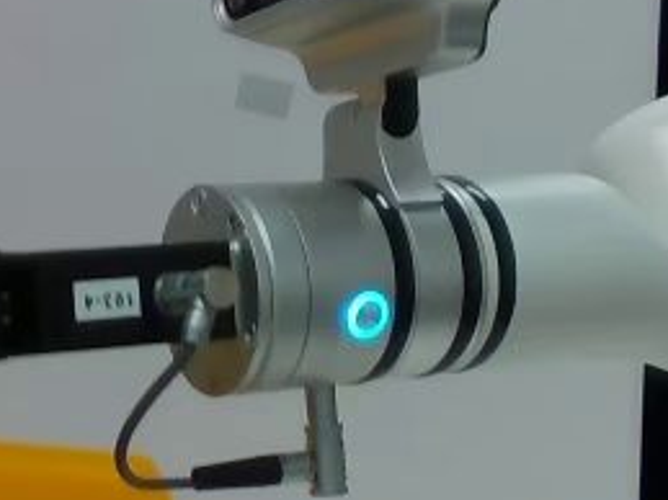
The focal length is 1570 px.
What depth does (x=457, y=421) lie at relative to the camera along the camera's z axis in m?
0.843

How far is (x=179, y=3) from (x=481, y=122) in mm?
176

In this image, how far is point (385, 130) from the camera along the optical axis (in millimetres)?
464

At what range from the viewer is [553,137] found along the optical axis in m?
0.824

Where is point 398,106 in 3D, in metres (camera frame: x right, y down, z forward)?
(0.019, -0.042, 0.463)

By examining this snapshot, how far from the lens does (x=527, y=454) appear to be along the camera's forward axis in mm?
837

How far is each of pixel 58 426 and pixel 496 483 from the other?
9.81 inches

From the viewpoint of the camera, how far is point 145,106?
2.830 feet

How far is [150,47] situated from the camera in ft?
2.819

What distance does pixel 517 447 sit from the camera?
0.838 metres

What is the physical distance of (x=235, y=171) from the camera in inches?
33.71

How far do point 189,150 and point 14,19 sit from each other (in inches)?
4.92

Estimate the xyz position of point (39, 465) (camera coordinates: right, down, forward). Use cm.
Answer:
(-10.6, 7.8, 56.0)

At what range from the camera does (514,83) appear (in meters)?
0.825

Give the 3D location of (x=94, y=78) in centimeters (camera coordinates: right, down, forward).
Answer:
(-13.3, -9.5, 86.7)
